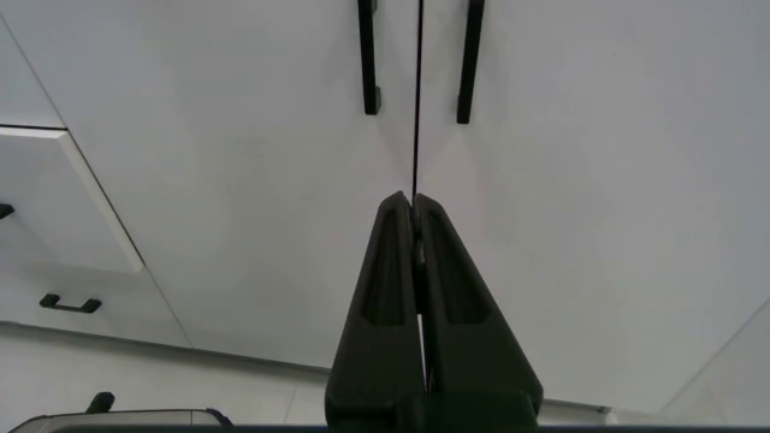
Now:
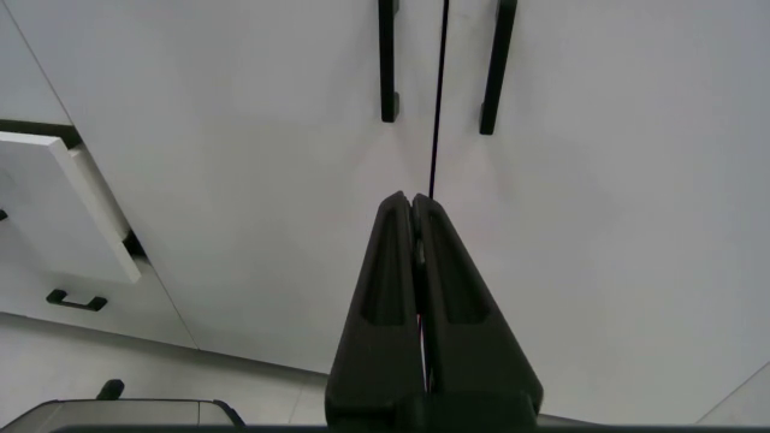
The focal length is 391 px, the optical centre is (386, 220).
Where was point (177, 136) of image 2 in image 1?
[169, 135]
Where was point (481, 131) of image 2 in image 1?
[458, 121]
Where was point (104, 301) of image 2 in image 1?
[98, 303]
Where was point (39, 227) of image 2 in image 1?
[32, 230]
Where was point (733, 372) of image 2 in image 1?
[706, 349]
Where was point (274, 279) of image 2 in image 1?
[267, 275]
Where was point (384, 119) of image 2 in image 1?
[367, 112]
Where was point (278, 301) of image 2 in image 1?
[271, 296]
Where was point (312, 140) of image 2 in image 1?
[299, 135]
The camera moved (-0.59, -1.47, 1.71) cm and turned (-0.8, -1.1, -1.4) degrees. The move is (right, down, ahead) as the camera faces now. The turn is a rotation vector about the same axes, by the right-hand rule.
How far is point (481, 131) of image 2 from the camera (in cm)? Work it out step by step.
In image 1: (458, 121)
Lens distortion: small
Corrected for the turn = (458, 121) rotated by (0.8, 1.1, 1.4) degrees = (469, 117)
Parallax in y = 117 - 131 = -14 px
Pixels from centre = 117 - 220 = -103 px
Depth = (focal length · move down - pixels from centre · move ahead) / parallax = (391 · (-1.47) - (-103) · 1.71) / (-14) = (-574.77 - (-176.13)) / (-14) = -398.64 / (-14) = 28.5 cm
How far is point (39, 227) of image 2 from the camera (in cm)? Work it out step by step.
In image 1: (32, 230)
Lens distortion: too large to triangulate
Estimated depth ≈ 52.3 cm
